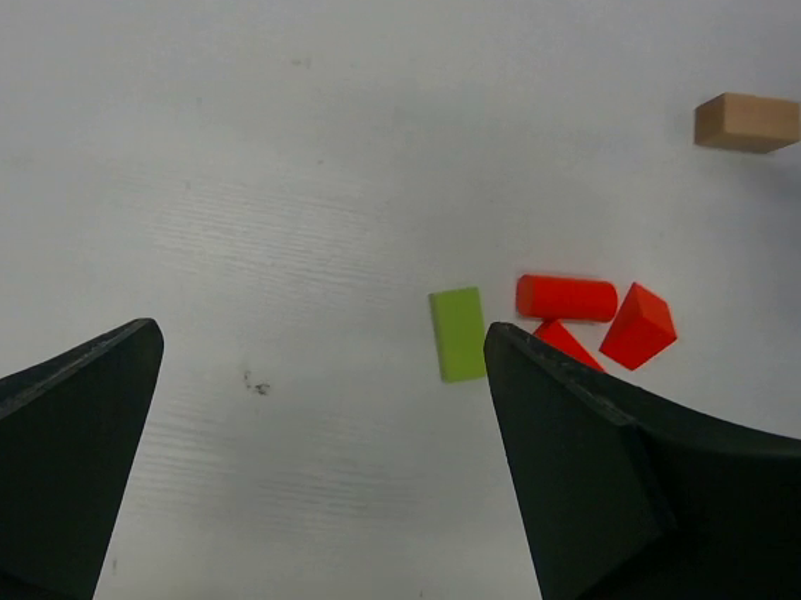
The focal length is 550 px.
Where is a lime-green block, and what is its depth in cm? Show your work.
Pixel: (459, 333)
Edges: (453, 289), (467, 380)
Size in the image = sqrt((467 - 453)^2 + (380 - 289)^2) = 92 px
Real size ≈ 5.0 cm
Depth = focal length * real size / size in the image = 550 * 5.0 / 92 = 29.9 cm
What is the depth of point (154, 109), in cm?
30.7
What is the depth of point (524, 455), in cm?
11.9
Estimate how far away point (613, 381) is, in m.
0.10
